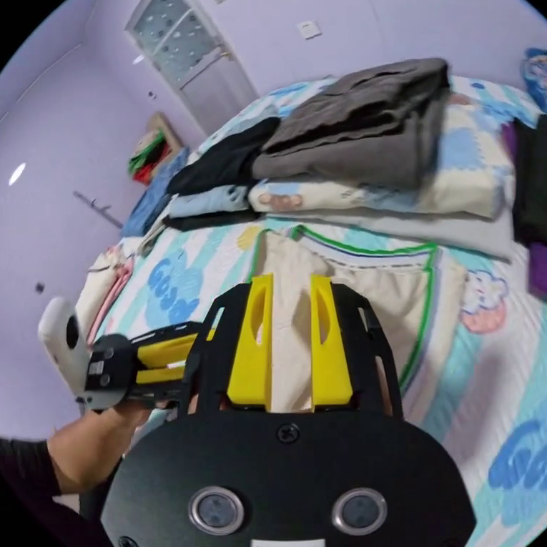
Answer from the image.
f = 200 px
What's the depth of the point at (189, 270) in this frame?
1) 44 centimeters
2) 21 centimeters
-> 1
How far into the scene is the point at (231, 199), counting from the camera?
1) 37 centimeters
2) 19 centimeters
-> 1
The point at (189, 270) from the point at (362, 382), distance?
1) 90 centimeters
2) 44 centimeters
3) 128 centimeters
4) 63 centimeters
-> 2
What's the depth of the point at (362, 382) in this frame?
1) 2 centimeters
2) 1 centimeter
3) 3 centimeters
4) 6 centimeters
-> 4
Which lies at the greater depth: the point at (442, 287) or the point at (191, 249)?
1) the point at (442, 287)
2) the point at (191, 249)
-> 2
